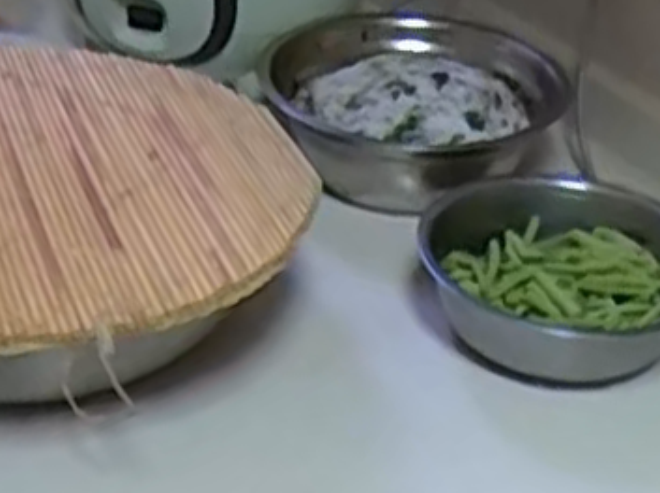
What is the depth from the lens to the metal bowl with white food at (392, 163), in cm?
89.3
